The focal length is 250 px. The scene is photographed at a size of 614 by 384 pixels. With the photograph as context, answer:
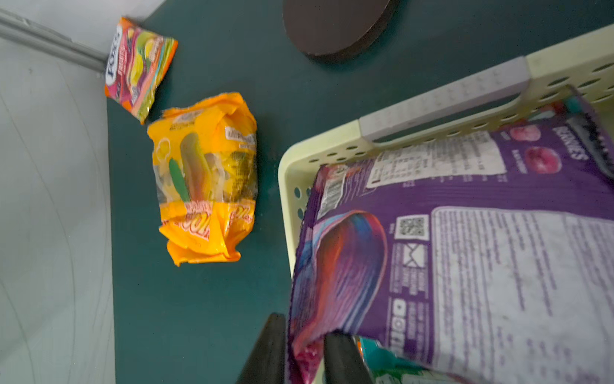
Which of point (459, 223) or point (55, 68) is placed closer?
point (459, 223)

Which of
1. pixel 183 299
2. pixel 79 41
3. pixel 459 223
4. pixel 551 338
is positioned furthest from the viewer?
pixel 79 41

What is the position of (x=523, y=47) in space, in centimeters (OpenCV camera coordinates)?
(15.5, -9.7, 18.2)

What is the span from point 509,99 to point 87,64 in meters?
0.70

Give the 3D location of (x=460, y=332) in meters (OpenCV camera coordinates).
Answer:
(0.050, 0.043, 0.084)

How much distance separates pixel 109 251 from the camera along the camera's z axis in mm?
499

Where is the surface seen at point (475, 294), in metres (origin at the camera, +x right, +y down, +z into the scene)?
(0.059, 0.033, 0.090)

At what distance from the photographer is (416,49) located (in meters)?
0.22

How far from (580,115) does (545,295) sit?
0.298 ft

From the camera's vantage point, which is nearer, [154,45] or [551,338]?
[551,338]

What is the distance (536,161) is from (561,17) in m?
0.13

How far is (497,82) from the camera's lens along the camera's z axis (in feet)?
0.40

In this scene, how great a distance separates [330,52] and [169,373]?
17.77 inches

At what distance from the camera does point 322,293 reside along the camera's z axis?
10.4cm

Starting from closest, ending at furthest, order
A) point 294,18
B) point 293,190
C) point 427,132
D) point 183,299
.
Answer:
1. point 427,132
2. point 293,190
3. point 294,18
4. point 183,299

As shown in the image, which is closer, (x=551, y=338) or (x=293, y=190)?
(x=551, y=338)

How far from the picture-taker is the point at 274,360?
0.228 feet

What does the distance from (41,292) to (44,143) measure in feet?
0.79

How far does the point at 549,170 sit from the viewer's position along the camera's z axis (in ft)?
0.37

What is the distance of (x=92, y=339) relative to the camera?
0.46 meters

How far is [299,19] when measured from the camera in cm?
25.9

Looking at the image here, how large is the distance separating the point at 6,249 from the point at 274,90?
0.49 metres

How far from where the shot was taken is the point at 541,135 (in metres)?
0.12
